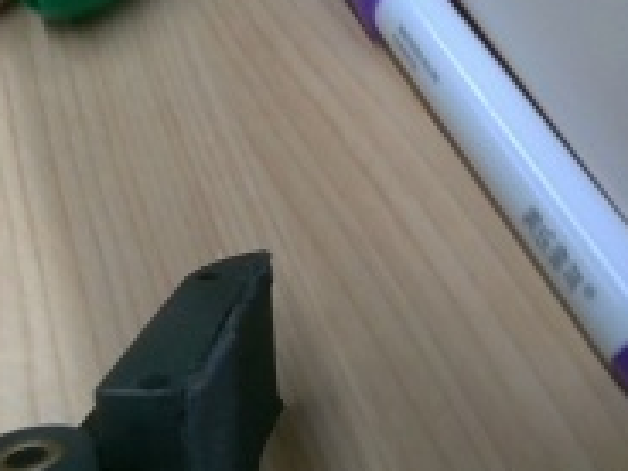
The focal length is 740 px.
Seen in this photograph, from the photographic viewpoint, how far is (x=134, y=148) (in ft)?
0.445

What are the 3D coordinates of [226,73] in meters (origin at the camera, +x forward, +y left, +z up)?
(0.146, 0.016, 0.031)

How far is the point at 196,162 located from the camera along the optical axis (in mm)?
134

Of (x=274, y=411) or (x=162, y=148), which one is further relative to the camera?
(x=162, y=148)

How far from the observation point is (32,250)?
123 millimetres

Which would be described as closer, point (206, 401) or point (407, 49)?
point (206, 401)

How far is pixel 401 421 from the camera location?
10.8 centimetres

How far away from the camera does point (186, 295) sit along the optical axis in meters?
0.083

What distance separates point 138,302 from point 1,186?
1.28 inches

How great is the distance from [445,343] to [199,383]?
57 mm

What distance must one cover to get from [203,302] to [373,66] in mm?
82

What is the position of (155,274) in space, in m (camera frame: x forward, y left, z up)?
(0.121, 0.024, -0.006)

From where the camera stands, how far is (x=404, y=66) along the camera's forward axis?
0.140m

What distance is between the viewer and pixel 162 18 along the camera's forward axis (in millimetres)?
154

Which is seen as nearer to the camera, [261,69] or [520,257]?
[520,257]

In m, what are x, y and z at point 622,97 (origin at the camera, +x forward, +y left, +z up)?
(0.106, -0.046, 0.021)

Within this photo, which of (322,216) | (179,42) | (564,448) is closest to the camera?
(564,448)

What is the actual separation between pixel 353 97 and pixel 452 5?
0.026 meters

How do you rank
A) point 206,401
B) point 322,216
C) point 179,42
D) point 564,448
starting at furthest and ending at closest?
point 179,42 > point 322,216 > point 564,448 > point 206,401

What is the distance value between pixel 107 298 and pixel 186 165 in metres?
0.028

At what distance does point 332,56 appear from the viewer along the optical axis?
15.0cm

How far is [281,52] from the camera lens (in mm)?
150

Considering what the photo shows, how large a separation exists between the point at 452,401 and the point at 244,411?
0.137ft
